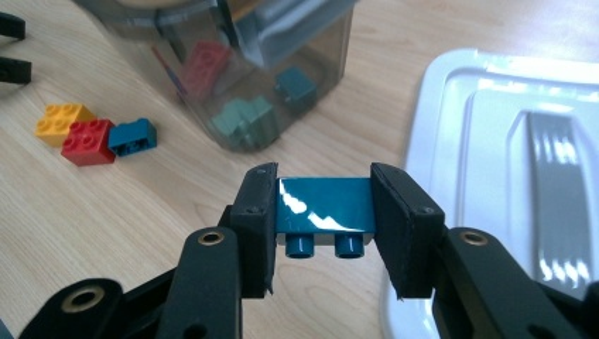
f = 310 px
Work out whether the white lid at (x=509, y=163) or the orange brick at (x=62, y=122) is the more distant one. orange brick
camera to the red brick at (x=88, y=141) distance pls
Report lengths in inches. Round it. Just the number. 9
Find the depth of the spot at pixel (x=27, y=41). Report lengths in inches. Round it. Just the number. 14
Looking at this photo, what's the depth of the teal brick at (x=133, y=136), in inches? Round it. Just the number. 9
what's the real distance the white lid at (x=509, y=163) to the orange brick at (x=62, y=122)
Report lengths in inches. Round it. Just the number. 13
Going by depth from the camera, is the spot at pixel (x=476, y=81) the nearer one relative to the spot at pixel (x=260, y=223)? Nope.
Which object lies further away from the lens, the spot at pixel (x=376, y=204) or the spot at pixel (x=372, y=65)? spot at pixel (x=372, y=65)
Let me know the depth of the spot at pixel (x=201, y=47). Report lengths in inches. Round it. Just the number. 5
